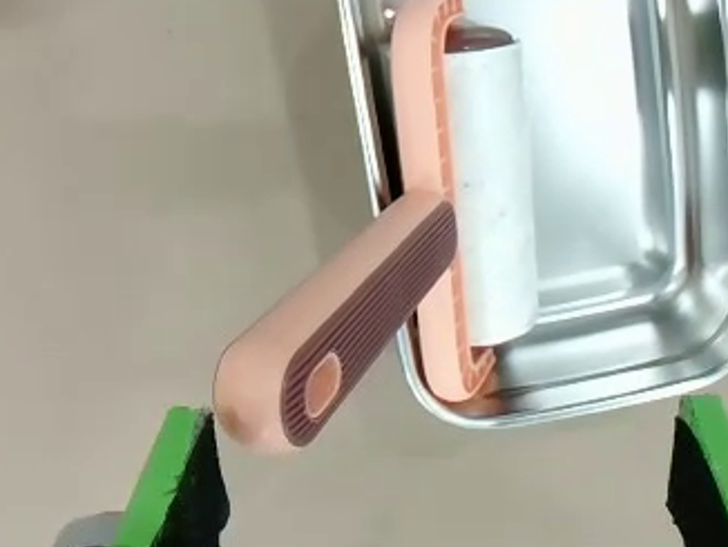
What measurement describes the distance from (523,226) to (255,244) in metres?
0.104

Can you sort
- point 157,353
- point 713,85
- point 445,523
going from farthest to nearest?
point 445,523, point 157,353, point 713,85

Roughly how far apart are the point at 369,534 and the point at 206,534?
0.799 ft

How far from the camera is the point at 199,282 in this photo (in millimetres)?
313

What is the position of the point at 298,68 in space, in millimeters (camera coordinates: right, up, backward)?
(-24, 73, -282)

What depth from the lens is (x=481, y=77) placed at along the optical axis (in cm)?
23.6

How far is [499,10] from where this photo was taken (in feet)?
0.891

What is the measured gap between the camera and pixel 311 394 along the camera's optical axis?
16.0 cm

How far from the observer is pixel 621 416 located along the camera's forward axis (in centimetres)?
33.7

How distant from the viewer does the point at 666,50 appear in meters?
0.273

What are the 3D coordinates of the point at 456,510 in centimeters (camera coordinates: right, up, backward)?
(4.0, -10.7, -35.4)

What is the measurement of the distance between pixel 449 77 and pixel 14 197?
7.04 inches

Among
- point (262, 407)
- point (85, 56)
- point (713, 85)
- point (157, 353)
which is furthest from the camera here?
point (157, 353)

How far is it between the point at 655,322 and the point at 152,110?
0.673 feet

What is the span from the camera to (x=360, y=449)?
34.1cm

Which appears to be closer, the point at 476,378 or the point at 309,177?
the point at 476,378

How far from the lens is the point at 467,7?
27.1 cm

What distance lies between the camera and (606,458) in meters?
0.345

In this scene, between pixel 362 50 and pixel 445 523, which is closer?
pixel 362 50

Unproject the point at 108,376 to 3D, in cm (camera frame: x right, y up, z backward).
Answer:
(-10.7, -4.4, -32.8)

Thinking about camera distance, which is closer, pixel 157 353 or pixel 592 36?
pixel 592 36

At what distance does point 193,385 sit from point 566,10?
0.208 m

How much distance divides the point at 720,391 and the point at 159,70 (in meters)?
0.269
